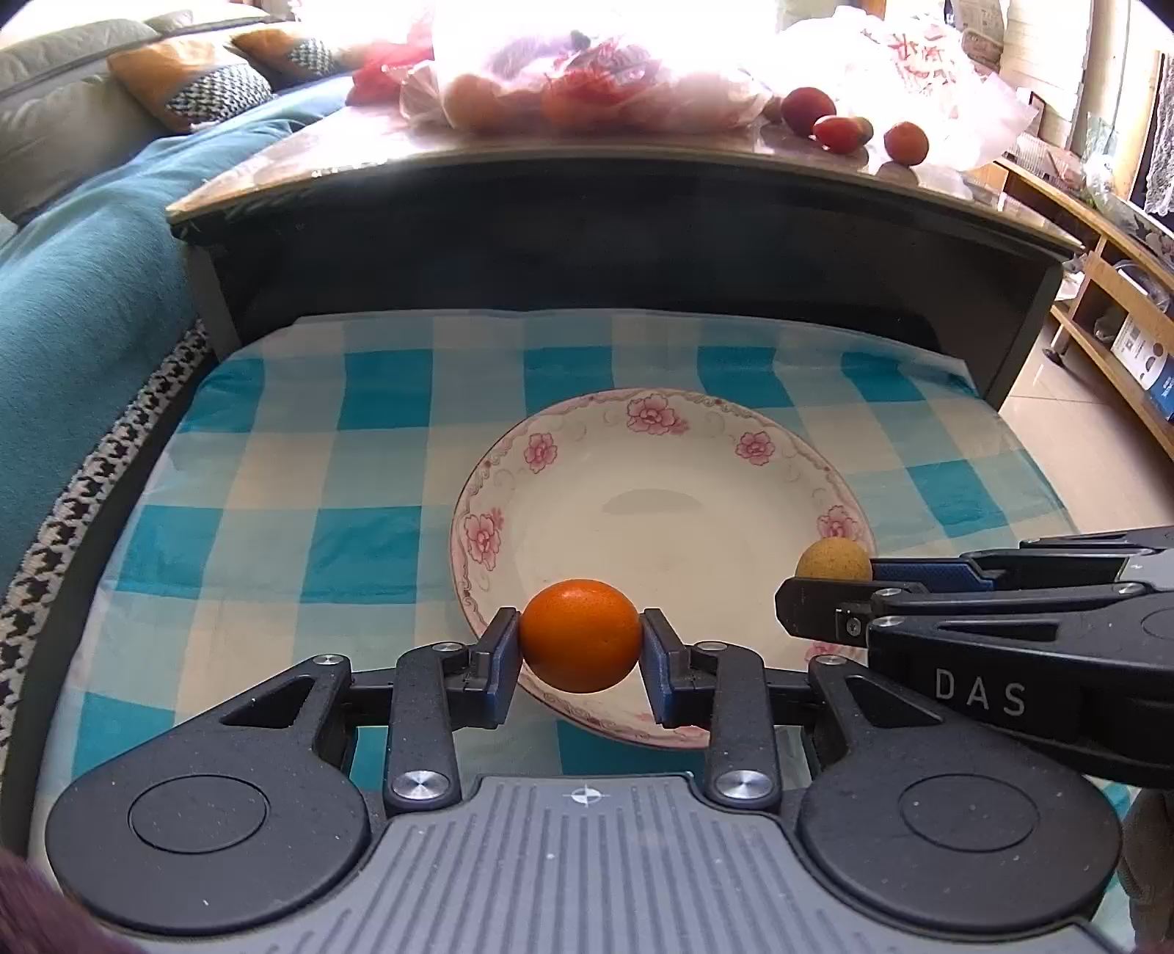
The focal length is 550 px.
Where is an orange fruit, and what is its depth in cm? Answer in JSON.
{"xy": [580, 627], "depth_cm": 13.1}
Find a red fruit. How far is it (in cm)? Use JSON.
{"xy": [907, 144], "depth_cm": 28.4}
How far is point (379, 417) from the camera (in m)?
0.300
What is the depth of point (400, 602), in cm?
22.8
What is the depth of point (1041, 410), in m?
0.815
